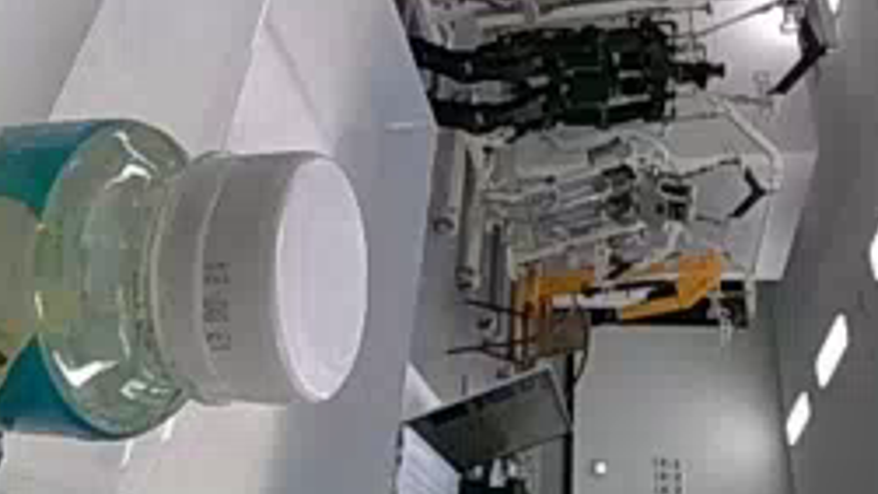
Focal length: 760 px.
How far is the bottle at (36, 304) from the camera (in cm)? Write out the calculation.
Actual size ≈ 4.7 cm
Edge pixels: (36, 127), (36, 429)
Size in pixels = 429 - 127 = 302 px
Distance from the camera = focal length * actual size / size in pixels = 760 * 4.7 / 302 = 11.8 cm
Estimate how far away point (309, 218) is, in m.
0.114
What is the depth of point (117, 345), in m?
0.112
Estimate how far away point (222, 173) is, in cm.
11.4
